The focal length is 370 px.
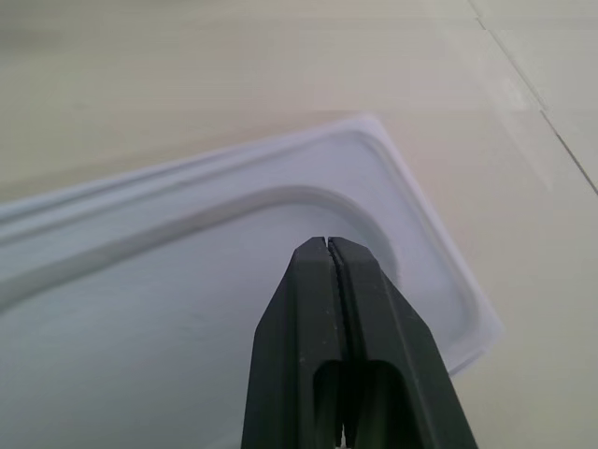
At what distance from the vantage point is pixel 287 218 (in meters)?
0.129

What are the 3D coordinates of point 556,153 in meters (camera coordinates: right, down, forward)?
(0.157, -0.042, 0.217)

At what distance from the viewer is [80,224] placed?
4.43 inches

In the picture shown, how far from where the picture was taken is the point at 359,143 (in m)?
0.152

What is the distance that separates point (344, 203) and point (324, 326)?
80 millimetres

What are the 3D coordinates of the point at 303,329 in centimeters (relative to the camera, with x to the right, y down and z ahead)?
(0.2, 1.7, 6.0)

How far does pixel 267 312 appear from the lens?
70mm

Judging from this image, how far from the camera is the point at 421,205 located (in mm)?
146

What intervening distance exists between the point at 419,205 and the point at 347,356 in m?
0.100

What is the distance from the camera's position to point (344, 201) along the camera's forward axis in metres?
0.137

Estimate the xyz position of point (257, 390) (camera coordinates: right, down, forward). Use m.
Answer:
(-0.006, 0.026, 0.058)

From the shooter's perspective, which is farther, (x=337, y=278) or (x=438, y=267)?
(x=438, y=267)

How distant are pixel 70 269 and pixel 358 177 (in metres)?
0.102

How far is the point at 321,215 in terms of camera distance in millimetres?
132

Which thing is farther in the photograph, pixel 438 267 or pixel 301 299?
pixel 438 267

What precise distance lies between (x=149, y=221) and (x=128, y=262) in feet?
0.047

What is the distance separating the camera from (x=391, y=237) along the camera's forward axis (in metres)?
0.135

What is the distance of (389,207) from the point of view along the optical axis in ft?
0.461

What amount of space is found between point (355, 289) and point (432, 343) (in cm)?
1.6

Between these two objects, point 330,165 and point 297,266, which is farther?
point 330,165
